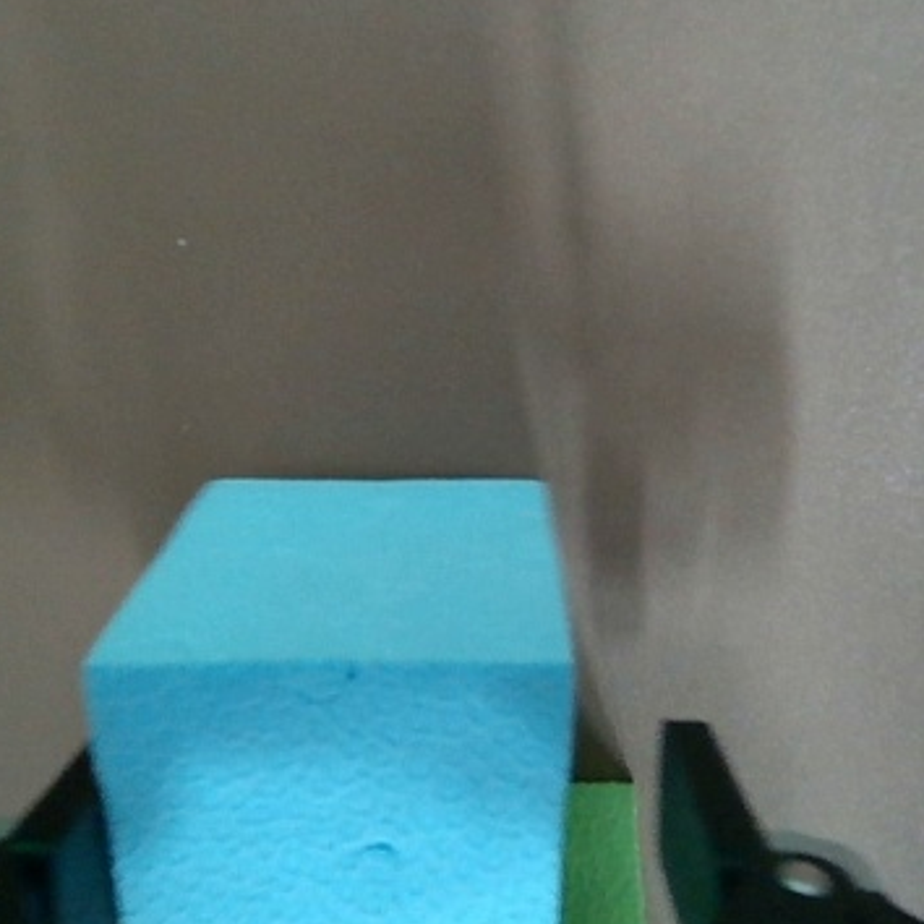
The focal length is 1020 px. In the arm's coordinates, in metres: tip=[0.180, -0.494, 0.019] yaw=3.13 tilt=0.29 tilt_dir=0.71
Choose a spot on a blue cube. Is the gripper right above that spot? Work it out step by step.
Blue cube: pixel (332, 768)
Where the gripper would land: (411, 785)
Error right in the picture ≈ 0.002 m
Error up in the picture ≈ 0.028 m
Picture right, in the arm's axes = (cos(yaw), sin(yaw)) = (cos(3.13), sin(3.13)) = (-1.000, 0.012)
Picture up, in the arm's axes = (-sin(yaw), cos(yaw)) = (-0.012, -1.000)
Move = error right × picture right + error up × picture up = 0.002 × (-1.000, 0.012) + 0.028 × (-0.012, -1.000) = (-0.002, -0.028) m
Target = tip + move = (0.180, -0.494) + (-0.002, -0.028) = (0.178, -0.522) m
Length of the move = √((-0.002)² + (-0.028)²) = 0.028 m
Lined up (within 0.02 m)? 0.028 ≥ 0.02, so no
